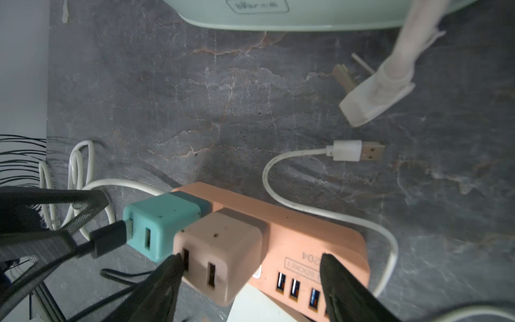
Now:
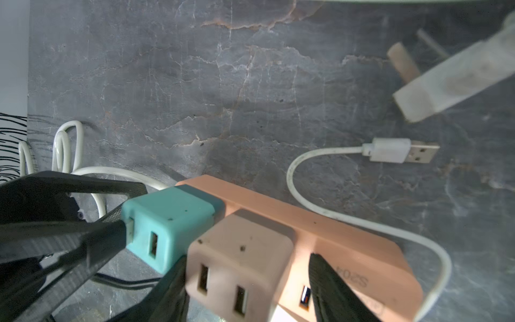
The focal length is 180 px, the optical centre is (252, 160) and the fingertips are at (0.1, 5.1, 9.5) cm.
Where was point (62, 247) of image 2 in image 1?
[75, 241]
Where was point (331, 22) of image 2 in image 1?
[295, 45]
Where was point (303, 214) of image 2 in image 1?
[278, 211]
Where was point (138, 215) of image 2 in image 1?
[136, 216]
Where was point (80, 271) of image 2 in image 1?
[91, 259]
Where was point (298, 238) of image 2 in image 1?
[270, 230]
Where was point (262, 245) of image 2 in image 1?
[233, 233]
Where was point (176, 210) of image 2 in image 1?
[166, 210]
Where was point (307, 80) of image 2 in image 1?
[279, 95]
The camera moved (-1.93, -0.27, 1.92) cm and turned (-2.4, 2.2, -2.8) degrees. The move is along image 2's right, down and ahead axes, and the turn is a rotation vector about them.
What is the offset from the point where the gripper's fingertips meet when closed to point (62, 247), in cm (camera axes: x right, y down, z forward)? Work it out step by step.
Same point in image 1: (75, 241)
Lens distortion: small
With the camera's turn undone = (75, 241) rotated by (2.4, -2.2, 2.8) degrees = (60, 226)
Shift in y = 226 - 247 = -21 px
Pixels from centre = 226 - 160 = 66 px
Depth = (focal length · move down - pixels from centre · move ahead) / shift = (180 · (-0.27) - 66 · 1.92) / (-21) = (-48.6 - 126.72) / (-21) = -175.32 / (-21) = 8.3 cm
Right of the camera ≈ -8.8 cm
Down from the camera ≈ 3.8 cm
From the fingertips = (right, down, depth) - fingertips = (-8.8, 3.8, 8.3) - (0.1, 5.1, 9.5) = (-8.9, -1.3, -1.2) cm
Between the fingers? no
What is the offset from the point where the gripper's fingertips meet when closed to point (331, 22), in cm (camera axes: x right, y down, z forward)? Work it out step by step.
Same point in image 1: (295, 45)
Lens distortion: small
With the camera's turn undone = (295, 45) rotated by (2.4, -2.2, 2.8) degrees = (295, 37)
Shift in x = 295 - 331 = -36 px
Pixels from centre = 295 - 252 = 43 px
Depth = (focal length · move right - pixels from centre · move ahead) / shift = (180 · (-1.93) - 43 · 1.92) / (-36) = (-347.4 - 82.56) / (-36) = -429.96 / (-36) = 11.9 cm
Right of the camera ≈ 5.2 cm
Down from the camera ≈ -8.5 cm
From the fingertips = (right, down, depth) - fingertips = (5.2, -8.5, 11.9) - (0.1, 5.1, 9.5) = (5.1, -13.6, 2.4) cm
Between the fingers? no
